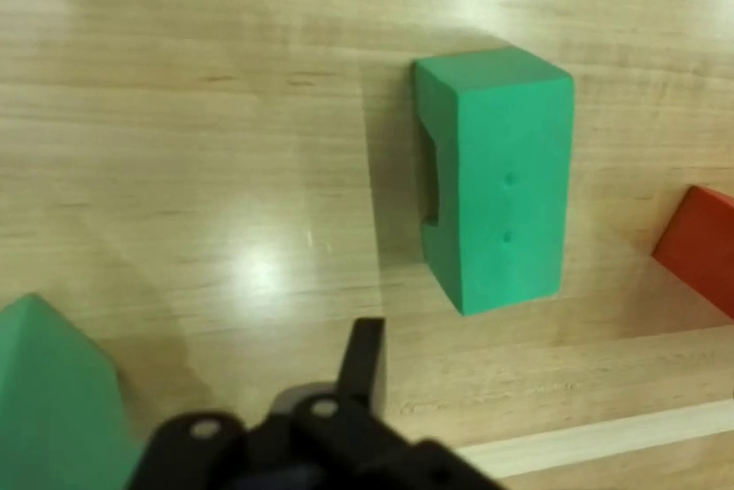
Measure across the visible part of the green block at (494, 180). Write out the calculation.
Physical size: about 3.8 cm
Opposite edges: (438, 183), (568, 177)
Apparent size = sqrt((568 - 438)^2 + (183 - 177)^2) = 130 px
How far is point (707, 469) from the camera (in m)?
0.401
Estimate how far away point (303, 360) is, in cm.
24.4
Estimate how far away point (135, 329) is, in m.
0.213
